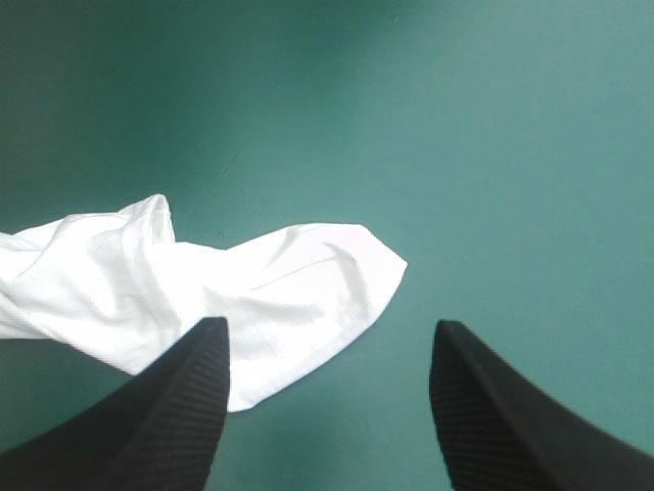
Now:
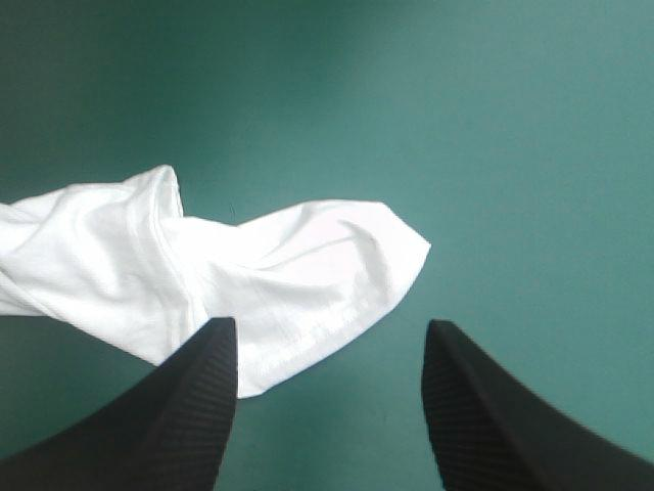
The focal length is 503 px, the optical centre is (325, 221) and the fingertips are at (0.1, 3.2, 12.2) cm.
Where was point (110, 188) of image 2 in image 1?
[107, 216]
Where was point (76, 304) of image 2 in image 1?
[75, 326]
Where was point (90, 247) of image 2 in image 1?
[88, 271]
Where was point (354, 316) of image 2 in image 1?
[338, 331]
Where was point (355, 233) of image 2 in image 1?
[336, 254]
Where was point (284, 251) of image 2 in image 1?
[271, 271]
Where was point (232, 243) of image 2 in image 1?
[222, 266]
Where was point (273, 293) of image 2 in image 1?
[261, 311]
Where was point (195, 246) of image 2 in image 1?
[187, 268]
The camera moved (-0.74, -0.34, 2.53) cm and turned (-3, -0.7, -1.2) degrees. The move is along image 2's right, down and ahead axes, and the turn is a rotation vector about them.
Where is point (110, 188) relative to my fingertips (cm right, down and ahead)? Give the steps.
Same point in image 1: (107, 216)
Lens distortion: small
With the camera's turn undone = (107, 216) rotated by (3, 0.7, 1.2) degrees = (114, 185)
Disparity in x = 114 - 110 = 4 px, too small to triangulate
Estimated depth: about 33.6 cm
Right of the camera: about -14.2 cm
Down from the camera: about -2.2 cm
Offset = (right, down, depth) - fingertips = (-14.2, -2.2, 33.6) - (0.1, 3.2, 12.2) = (-14.3, -5.4, 21.4) cm
Would the fingertips close on that exact spot? no
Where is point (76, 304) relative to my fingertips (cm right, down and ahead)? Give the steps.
Same point in image 1: (75, 326)
Lens distortion: small
With the camera's turn undone = (75, 326) rotated by (3, 0.7, 1.2) degrees = (83, 293)
Disparity in y = 293 - 304 = -11 px
Pixels from centre = 293 - 221 = 72 px
Depth = (focal length * move down - pixels from centre * move ahead) / disparity = (503 * (-0.34) - 72 * 2.53) / (-11) = (-171.02 - 182.16) / (-11) = -353.18 / (-11) = 32.1 cm
Right of the camera = (x - centre x) * depth / focal length = (76 - 325) * 32.1 / 503 = -15.9 cm
Down from the camera = (y - centre y) * depth / focal length = (304 - 221) * 32.1 / 503 = 5.3 cm
Offset = (right, down, depth) - fingertips = (-15.9, 5.3, 32.1) - (0.1, 3.2, 12.2) = (-16.0, 2.1, 19.9) cm
Would the fingertips close on that exact spot? no
